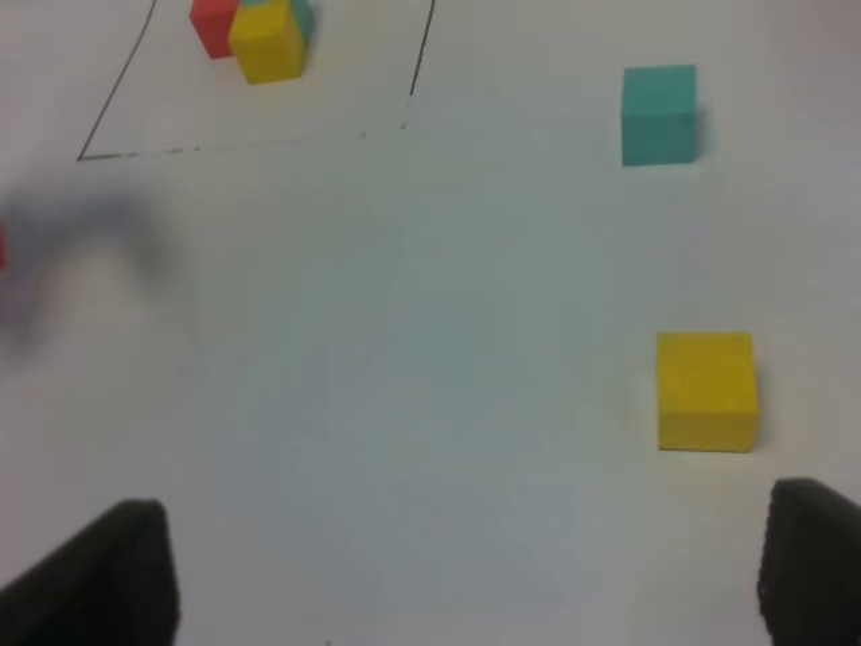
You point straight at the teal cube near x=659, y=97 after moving 12.9 cm right and 1.5 cm up.
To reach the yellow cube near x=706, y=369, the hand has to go right.
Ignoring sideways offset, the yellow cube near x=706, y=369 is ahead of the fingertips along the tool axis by 20.6 cm.
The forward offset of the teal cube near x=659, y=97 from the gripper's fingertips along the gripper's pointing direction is 35.1 cm.
